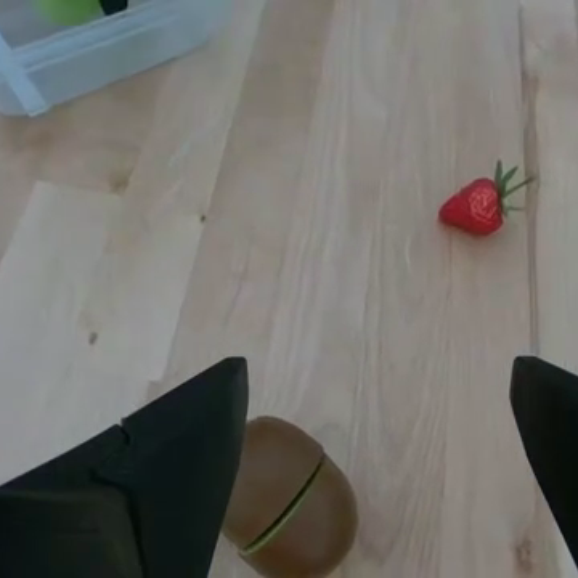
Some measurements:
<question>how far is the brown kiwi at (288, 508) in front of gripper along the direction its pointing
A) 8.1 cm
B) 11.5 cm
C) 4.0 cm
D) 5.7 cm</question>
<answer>D</answer>
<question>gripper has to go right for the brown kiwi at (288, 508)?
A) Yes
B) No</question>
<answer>B</answer>
